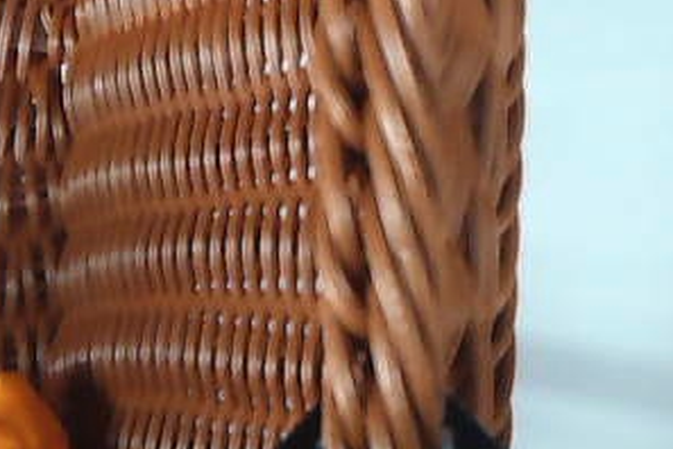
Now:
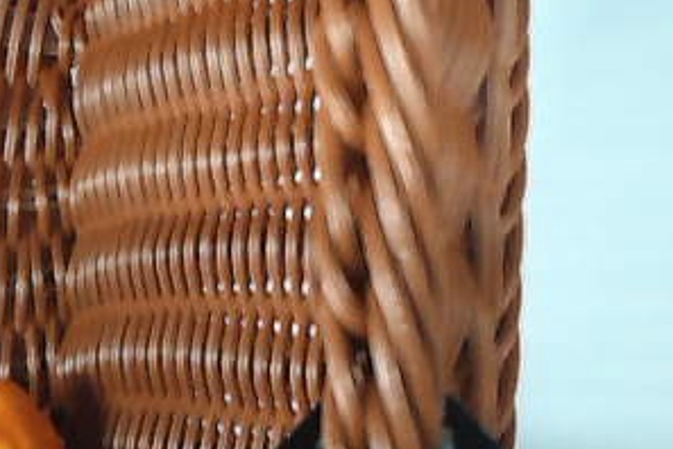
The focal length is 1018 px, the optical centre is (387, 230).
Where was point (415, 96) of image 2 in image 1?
moved
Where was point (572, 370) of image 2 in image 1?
out of view
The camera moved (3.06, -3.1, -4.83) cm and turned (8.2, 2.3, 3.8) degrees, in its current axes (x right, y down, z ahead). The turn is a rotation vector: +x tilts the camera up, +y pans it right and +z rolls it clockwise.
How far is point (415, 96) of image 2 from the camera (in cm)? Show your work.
Match in image 1: it moved, so can't triangulate
Estimated depth ≈ 11.1 cm
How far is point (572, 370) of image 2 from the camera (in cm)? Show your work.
Match in image 1: out of view, so can't triangulate
Estimated depth ≈ 33.9 cm
